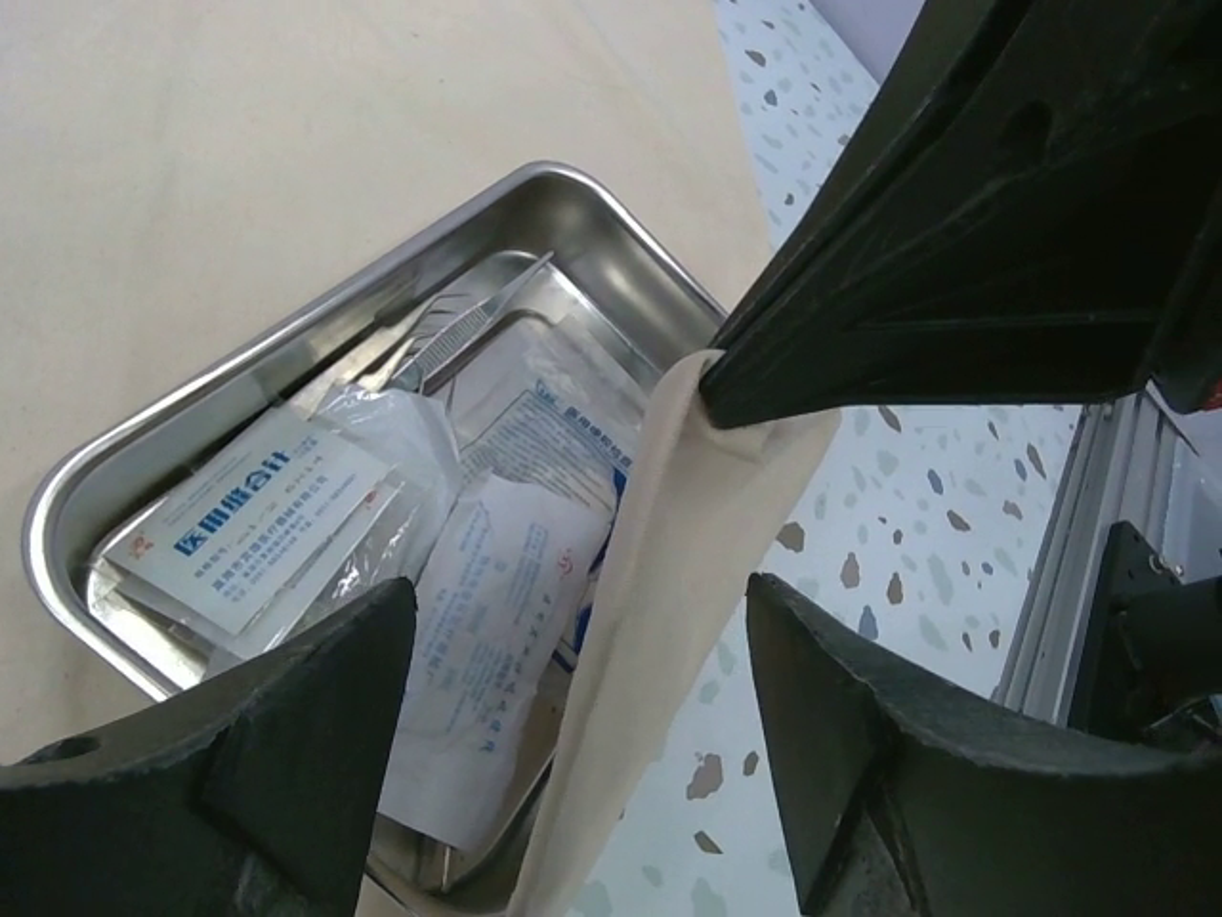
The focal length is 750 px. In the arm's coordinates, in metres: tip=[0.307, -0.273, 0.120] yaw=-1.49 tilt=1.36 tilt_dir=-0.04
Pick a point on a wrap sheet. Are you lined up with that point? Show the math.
Wrap sheet: at (657, 554)
Going straight down, the gripper lands at: (449, 671)
Error right in the image ≈ 0.018 m
Error up in the image ≈ 0.011 m
Image right, in the arm's axes = (cos(yaw), sin(yaw)) = (cos(-1.49), sin(-1.49)) = (0.081, -0.997)
Image up, in the arm's axes = (-sin(yaw), cos(yaw)) = (0.997, 0.081)
Move = error right × image right + error up × image up = 0.018 × (0.081, -0.997) + 0.011 × (0.997, 0.081) = (0.012, -0.017) m
New position = tip + move = (0.307, -0.273) + (0.012, -0.017) = (0.319, -0.290) m
Distance to move = √(0.012² + (-0.017)²) = 0.021 m
Lined up (within 0.02 m)? 0.021 ≥ 0.02, so no
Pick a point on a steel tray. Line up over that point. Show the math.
Steel tray: at (592, 199)
Going straight down, the gripper lands at: (449, 671)
Error right in the image ≈ 0.036 m
Error up in the image ≈ 0.193 m
Image right, in the arm's axes = (cos(yaw), sin(yaw)) = (cos(-1.49), sin(-1.49)) = (0.081, -0.997)
Image up, in the arm's axes = (-sin(yaw), cos(yaw)) = (0.997, 0.081)
Move = error right × image right + error up × image up = 0.036 × (0.081, -0.997) + 0.193 × (0.997, 0.081) = (0.195, -0.020) m
New position = tip + move = (0.307, -0.273) + (0.195, -0.020) = (0.502, -0.293) m
Distance to move = √(0.195² + (-0.020)²) = 0.196 m
Lined up to begin with (within 0.02 m)? 0.196 ≥ 0.02, so no
